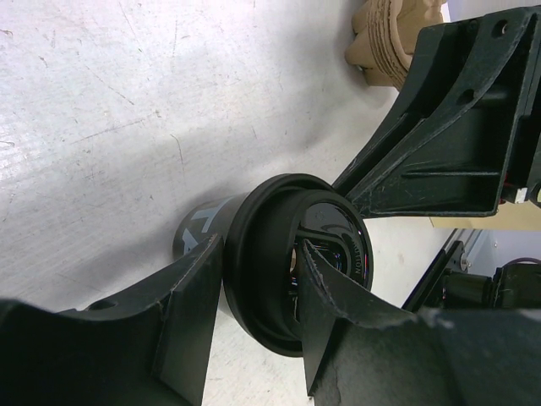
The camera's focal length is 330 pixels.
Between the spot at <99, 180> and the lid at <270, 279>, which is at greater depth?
Of the pair the spot at <99, 180> and the lid at <270, 279>, the one farther out is the spot at <99, 180>.
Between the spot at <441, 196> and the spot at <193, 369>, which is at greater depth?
Of the pair the spot at <441, 196> and the spot at <193, 369>, the one farther out is the spot at <441, 196>.
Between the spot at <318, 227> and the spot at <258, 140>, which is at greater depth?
Of the pair the spot at <318, 227> and the spot at <258, 140>, the one farther out is the spot at <258, 140>.
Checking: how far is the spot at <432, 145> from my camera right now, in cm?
From where the picture was taken, the spot at <432, 145> is about 17.1 cm away.
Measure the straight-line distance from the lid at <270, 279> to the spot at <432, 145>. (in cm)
Measured in 3D, the distance from the lid at <270, 279> to the spot at <432, 145> is 11.1 cm.
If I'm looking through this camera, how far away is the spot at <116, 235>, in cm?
The photo places the spot at <116, 235> at a depth of 19.2 cm.
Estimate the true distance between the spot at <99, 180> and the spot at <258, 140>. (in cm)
A string stretched from the spot at <99, 180> to the spot at <258, 140> would measure 12.4 cm.
